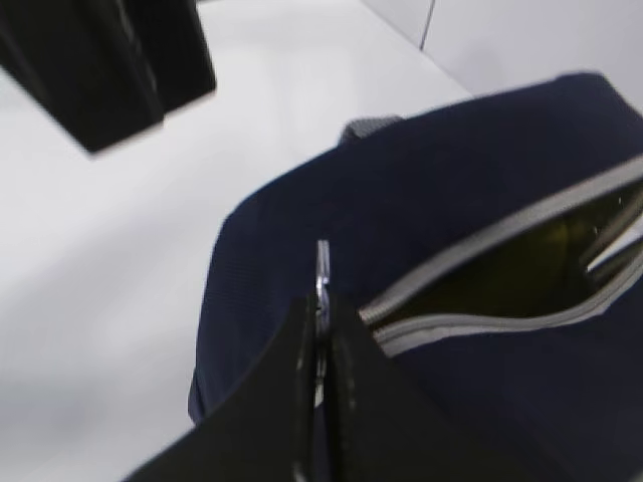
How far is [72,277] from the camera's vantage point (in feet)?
1.22

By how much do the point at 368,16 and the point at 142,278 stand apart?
1.587ft

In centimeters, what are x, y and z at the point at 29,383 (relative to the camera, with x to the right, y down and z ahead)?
(-19.0, 10.4, 32.1)

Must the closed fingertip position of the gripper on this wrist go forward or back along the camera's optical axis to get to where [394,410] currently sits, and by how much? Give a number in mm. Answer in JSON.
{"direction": "back", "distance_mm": 49}

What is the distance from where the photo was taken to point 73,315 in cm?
35.3

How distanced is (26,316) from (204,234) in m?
0.14

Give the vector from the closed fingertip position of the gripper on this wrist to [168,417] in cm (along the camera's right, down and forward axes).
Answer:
(-9.9, 10.0, 19.8)

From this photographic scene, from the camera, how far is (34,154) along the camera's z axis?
17.60 inches

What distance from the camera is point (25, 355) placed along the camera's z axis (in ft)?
1.09

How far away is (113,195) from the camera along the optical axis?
427 millimetres

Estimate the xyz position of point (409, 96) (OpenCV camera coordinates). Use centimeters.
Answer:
(9.8, -14.5, 56.8)

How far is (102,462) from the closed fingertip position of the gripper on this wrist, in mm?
251

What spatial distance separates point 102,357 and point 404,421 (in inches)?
12.55

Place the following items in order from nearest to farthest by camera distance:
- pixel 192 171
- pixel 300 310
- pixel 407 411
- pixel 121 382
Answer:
1. pixel 407 411
2. pixel 300 310
3. pixel 121 382
4. pixel 192 171

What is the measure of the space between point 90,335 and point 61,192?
0.473 feet

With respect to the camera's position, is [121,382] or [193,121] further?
[193,121]

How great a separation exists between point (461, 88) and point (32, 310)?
0.49m

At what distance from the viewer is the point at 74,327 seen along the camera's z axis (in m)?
0.35

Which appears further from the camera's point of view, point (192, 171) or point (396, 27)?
point (396, 27)

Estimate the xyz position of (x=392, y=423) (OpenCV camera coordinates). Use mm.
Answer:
(9, 28, 68)

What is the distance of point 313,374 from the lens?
0.09m

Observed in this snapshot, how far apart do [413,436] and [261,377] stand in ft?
0.09

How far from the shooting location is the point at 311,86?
1.851ft

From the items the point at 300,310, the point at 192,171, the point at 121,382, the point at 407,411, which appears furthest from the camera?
the point at 192,171

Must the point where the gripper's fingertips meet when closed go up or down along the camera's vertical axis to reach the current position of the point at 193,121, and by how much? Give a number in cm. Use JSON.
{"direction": "up", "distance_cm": 12.9}

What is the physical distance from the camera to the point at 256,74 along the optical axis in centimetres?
56.8
